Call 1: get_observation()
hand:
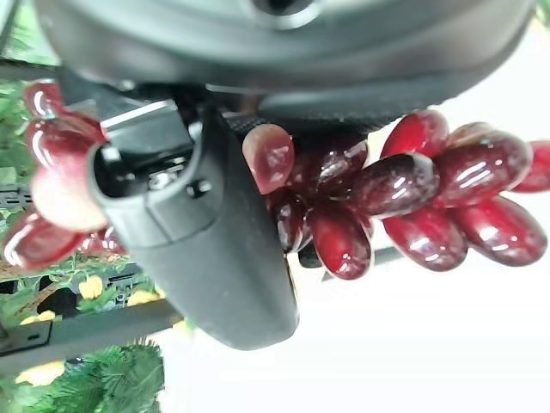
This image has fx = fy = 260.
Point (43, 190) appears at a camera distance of 9cm.
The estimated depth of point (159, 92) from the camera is 5cm.
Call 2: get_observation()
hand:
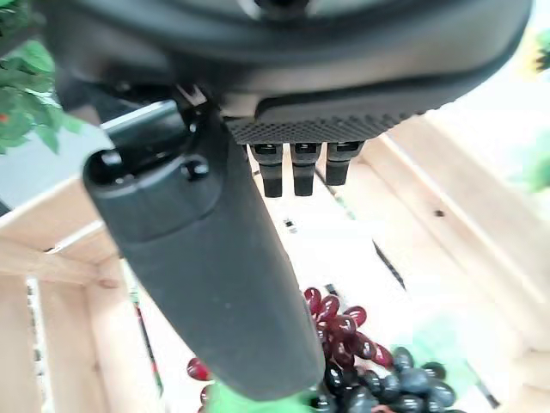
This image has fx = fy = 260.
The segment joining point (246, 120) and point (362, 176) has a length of 26cm.
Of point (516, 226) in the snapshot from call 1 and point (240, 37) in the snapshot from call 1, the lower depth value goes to point (240, 37) in the snapshot from call 1.
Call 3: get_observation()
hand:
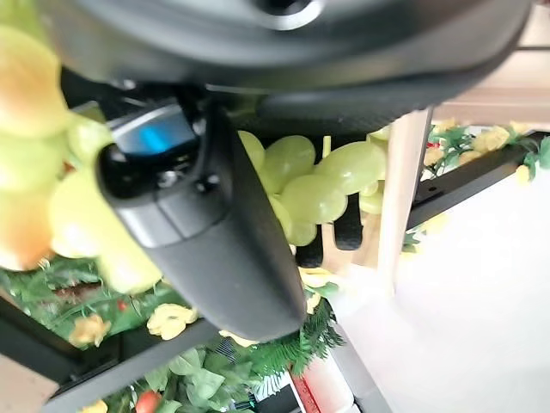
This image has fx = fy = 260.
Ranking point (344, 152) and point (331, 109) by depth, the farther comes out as point (344, 152).
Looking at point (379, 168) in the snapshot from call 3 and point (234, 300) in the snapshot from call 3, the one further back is point (379, 168) in the snapshot from call 3.
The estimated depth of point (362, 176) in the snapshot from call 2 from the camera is 30cm.
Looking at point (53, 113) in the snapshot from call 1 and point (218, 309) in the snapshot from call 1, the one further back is point (53, 113) in the snapshot from call 1.
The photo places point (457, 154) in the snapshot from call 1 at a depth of 9cm.
